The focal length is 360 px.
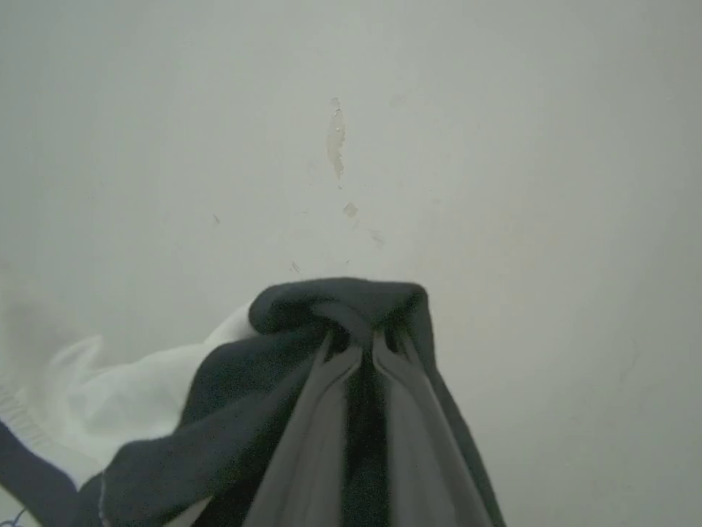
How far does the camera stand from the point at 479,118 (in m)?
0.359

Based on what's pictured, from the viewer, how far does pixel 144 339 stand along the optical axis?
0.522 m

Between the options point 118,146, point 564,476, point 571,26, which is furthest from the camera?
point 118,146

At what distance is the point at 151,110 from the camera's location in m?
0.466

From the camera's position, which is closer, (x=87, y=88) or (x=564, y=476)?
(x=564, y=476)

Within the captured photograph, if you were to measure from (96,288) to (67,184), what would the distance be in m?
0.153

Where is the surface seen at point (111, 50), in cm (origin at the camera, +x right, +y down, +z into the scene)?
(-32.6, -29.0, 49.1)

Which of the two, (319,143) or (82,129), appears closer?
(319,143)

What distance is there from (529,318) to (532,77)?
0.241 meters

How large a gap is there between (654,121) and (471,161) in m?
0.171

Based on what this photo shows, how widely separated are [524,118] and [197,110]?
0.375 meters

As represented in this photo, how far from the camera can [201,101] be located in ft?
1.453

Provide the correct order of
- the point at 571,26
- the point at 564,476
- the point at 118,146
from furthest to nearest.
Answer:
1. the point at 118,146
2. the point at 564,476
3. the point at 571,26

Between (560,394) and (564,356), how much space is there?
0.043 meters

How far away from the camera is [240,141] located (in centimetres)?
43.6

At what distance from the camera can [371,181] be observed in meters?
0.398

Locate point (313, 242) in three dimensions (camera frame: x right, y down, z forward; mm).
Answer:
(-45, -24, 424)

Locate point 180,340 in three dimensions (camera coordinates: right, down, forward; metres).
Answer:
(-0.233, 0.106, 0.503)

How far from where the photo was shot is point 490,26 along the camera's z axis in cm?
34.4

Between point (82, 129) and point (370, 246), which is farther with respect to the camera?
point (82, 129)

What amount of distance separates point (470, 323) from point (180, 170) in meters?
0.398

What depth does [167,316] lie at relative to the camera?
1.647 feet

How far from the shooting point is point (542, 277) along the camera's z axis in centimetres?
36.3
